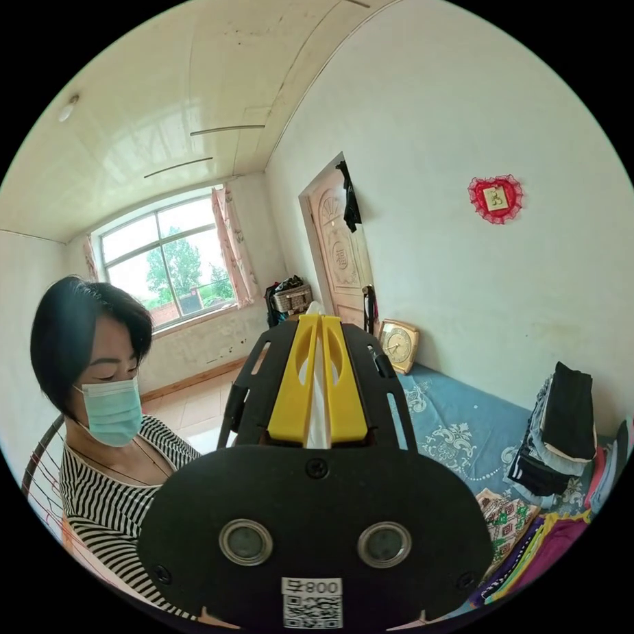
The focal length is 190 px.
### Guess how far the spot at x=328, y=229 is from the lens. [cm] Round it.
222 centimeters

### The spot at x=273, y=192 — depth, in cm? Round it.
311 centimeters

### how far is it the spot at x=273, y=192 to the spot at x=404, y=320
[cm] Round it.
324 centimeters

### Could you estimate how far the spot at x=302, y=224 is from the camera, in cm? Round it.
260 centimeters

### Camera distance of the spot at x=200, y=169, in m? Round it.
2.33 meters

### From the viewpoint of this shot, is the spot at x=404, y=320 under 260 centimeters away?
yes

